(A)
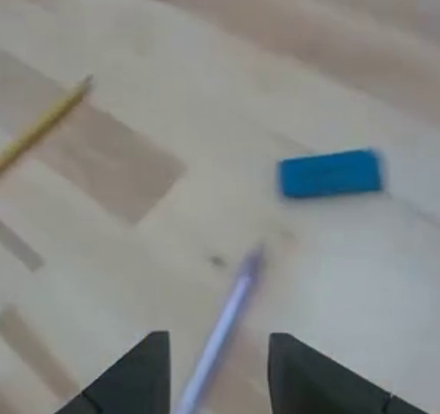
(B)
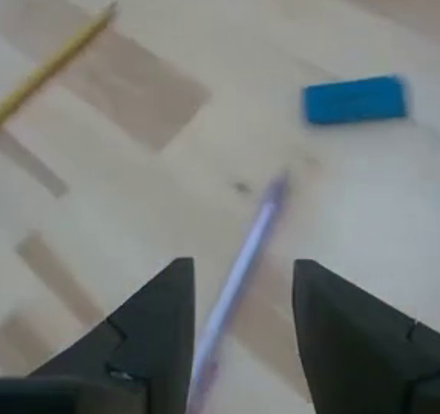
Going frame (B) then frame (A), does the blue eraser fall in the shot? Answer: yes
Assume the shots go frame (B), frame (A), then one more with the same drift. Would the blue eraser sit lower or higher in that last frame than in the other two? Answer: lower
